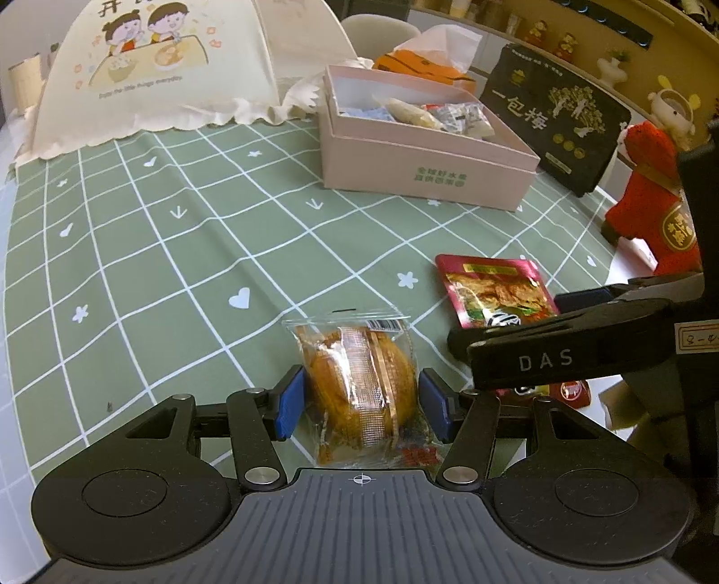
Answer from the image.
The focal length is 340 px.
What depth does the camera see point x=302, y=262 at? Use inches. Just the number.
8.7
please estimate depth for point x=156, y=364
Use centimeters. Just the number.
15.4
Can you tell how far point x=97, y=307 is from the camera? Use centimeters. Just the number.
16.6
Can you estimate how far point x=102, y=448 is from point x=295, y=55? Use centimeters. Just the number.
75.8
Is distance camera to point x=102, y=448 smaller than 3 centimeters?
No.
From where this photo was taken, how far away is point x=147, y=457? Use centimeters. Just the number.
5.8
